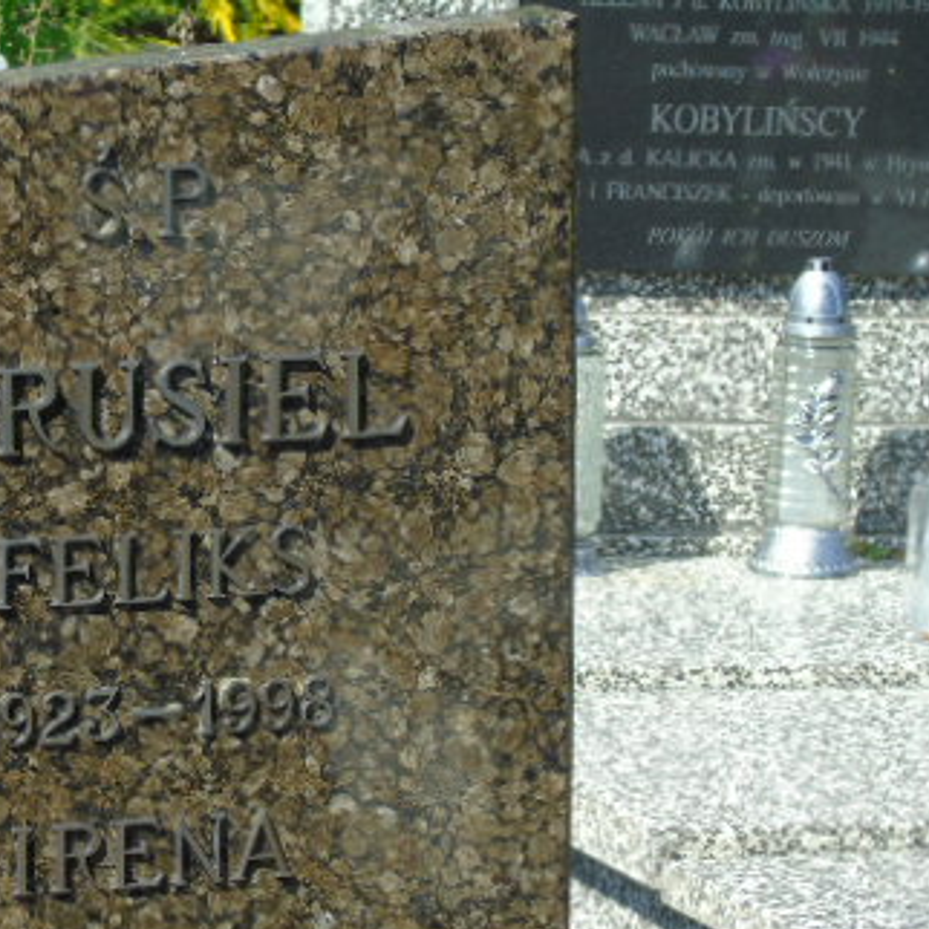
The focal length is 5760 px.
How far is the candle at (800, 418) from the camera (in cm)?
485.0
